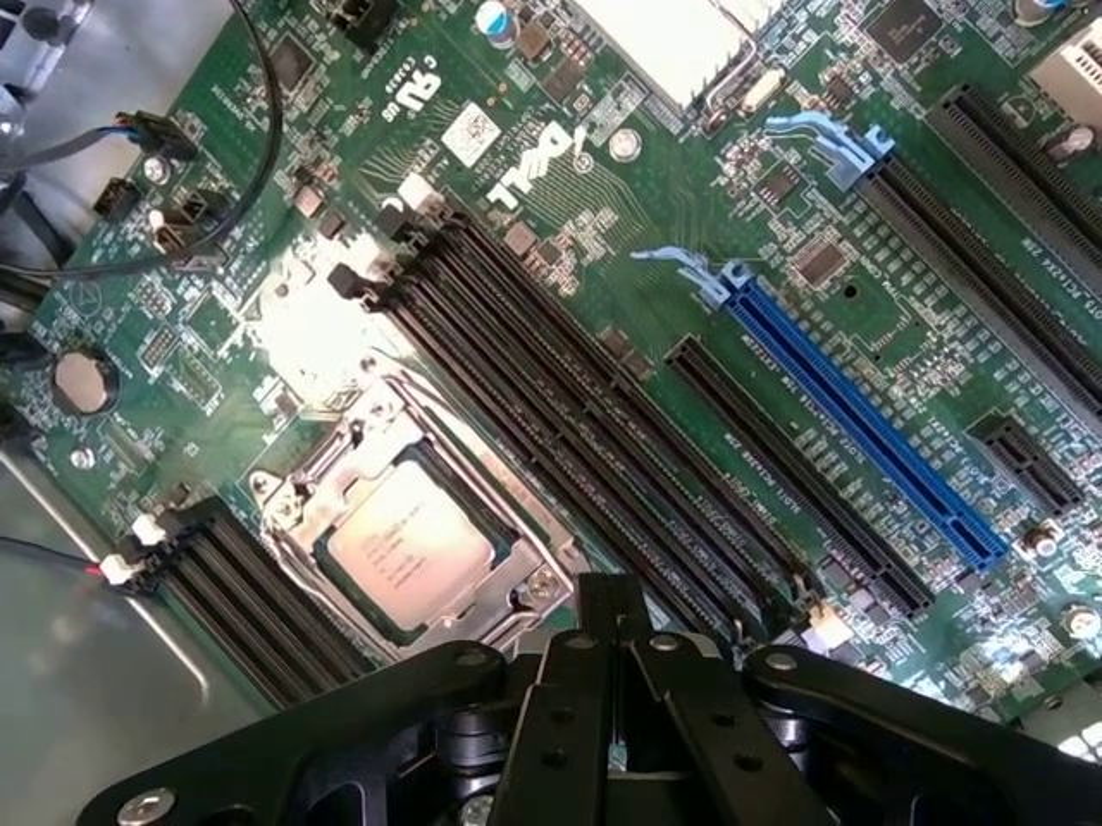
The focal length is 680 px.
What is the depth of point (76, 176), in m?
0.227
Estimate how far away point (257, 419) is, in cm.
21.2
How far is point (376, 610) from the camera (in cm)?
20.7
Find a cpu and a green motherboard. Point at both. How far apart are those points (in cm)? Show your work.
Cpu: at (408, 541), depth ~ 19.7 cm
Green motherboard: at (689, 222), depth ~ 17.1 cm
Offset across the image ~ 11.4 cm
Depth offset = 19.7 - 17.1 = 2.6 cm
Total distance = sqrt(offset across the image**2 + depth offset**2) = sqrt(11.4**2 + 2.6**2) = 11.7 cm
